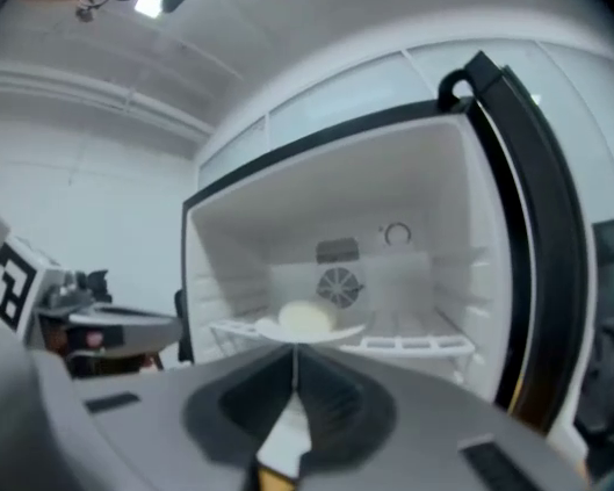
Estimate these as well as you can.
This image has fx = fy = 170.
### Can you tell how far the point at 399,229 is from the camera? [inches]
~11.9 inches

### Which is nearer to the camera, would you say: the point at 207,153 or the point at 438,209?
The point at 438,209

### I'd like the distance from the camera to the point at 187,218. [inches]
~10.0 inches

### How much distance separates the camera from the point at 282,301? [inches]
~15.3 inches

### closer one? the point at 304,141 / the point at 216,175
The point at 304,141

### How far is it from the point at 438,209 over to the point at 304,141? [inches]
~7.1 inches

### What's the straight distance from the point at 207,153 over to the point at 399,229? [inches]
~82.8 inches

